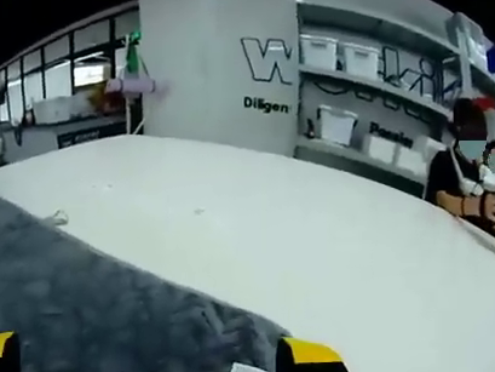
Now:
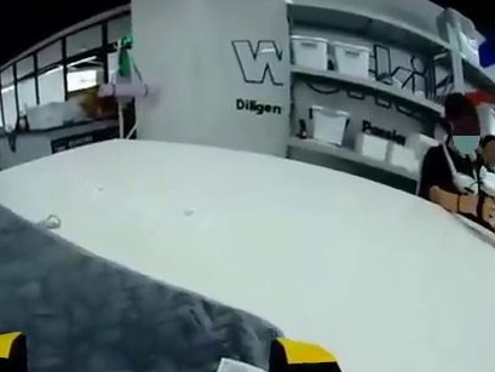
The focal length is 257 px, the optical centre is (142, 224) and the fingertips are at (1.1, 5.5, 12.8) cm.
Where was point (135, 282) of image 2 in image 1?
[146, 282]
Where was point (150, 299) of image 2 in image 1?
[160, 300]
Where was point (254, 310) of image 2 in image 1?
[265, 313]
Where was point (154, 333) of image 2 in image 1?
[165, 335]
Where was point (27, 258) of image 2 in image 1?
[34, 255]
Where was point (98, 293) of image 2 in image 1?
[108, 293]
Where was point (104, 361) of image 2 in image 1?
[115, 364]
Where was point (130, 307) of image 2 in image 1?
[140, 308]
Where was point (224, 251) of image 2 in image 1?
[234, 251]
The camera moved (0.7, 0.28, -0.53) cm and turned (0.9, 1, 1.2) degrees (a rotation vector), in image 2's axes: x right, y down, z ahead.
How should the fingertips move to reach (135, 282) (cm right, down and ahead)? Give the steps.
In image 1: (146, 282)
Lens distortion: small
Corrected for the turn = (146, 282) rotated by (-0.9, -1, -1.2) degrees = (143, 286)
Disparity in x = 143 − 135 = 8 px, too small to triangulate
Depth by eye ≈ 25.1 cm
Right of the camera = (x − centre x) × depth / focal length = (135 − 142) × 25.1 / 257 = -0.7 cm
Down from the camera = (y − centre y) × depth / focal length = (282 − 224) × 25.1 / 257 = 5.7 cm
Offset = (right, down, depth) − fingertips = (-0.7, 5.7, 25.1) − (1.1, 5.5, 12.8) = (-1.8, 0.2, 12.3) cm
Between the fingers? no
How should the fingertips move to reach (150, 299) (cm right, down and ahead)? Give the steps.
In image 1: (160, 300)
Lens distortion: small
Corrected for the turn = (160, 300) rotated by (-0.9, -1, -1.2) degrees = (157, 304)
Disparity in x = 157 − 150 = 7 px, too small to triangulate
Depth by eye ≈ 22.4 cm
Right of the camera ≈ 0.7 cm
Down from the camera ≈ 6.8 cm
Offset = (right, down, depth) − fingertips = (0.7, 6.8, 22.4) − (1.1, 5.5, 12.8) = (-0.4, 1.3, 9.6) cm
Between the fingers? no
